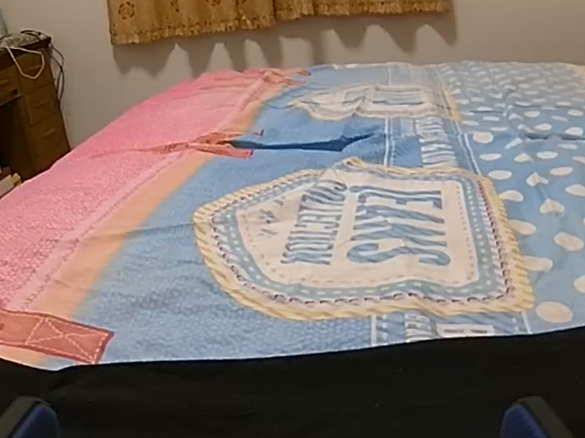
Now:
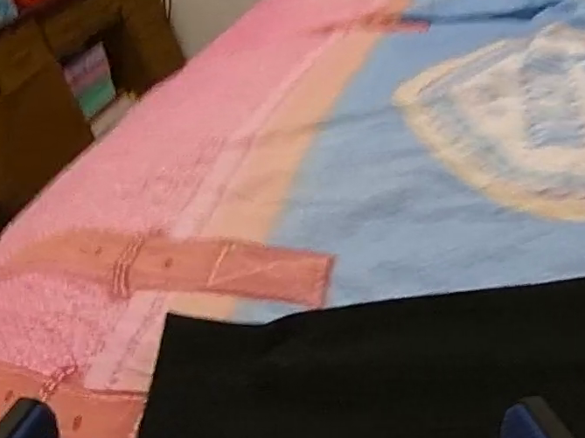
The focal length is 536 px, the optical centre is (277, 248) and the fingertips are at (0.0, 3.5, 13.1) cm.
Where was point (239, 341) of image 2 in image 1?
[38, 380]
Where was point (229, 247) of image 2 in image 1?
[44, 320]
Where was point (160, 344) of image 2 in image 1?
out of view
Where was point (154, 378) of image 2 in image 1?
out of view
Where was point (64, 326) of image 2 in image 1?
out of view
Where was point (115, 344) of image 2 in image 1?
out of view
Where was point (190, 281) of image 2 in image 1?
[14, 339]
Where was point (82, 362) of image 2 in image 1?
out of view
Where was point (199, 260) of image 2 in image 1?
[23, 326]
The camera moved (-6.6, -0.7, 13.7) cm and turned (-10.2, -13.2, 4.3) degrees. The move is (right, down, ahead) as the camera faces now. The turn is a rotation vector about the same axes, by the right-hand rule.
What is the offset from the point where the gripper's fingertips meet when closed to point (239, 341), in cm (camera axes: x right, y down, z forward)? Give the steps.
In image 1: (38, 380)
Lens distortion: too large to triangulate
Depth ≈ 27.2 cm
Right of the camera = (x − centre x) × depth / focal length = (239 − 277) × 27.2 / 536 = -1.9 cm
Down from the camera = (y − centre y) × depth / focal length = (341 − 248) × 27.2 / 536 = 4.7 cm
Offset = (right, down, depth) − fingertips = (-1.9, 4.7, 27.2) − (0.0, 3.5, 13.1) = (-1.9, 1.2, 14.1) cm
Is that point where the fingertips would close? no
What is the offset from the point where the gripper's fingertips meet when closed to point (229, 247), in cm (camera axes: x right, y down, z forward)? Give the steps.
In image 1: (44, 320)
Lens distortion: too large to triangulate
Depth ≈ 34.1 cm
Right of the camera = (x − centre x) × depth / focal length = (229 − 277) × 34.1 / 536 = -3.1 cm
Down from the camera = (y − centre y) × depth / focal length = (247 − 248) × 34.1 / 536 = -0.1 cm
Offset = (right, down, depth) − fingertips = (-3.1, -0.1, 34.1) − (0.0, 3.5, 13.1) = (-3.1, -3.6, 21.0) cm
Is that point where the fingertips would close? no
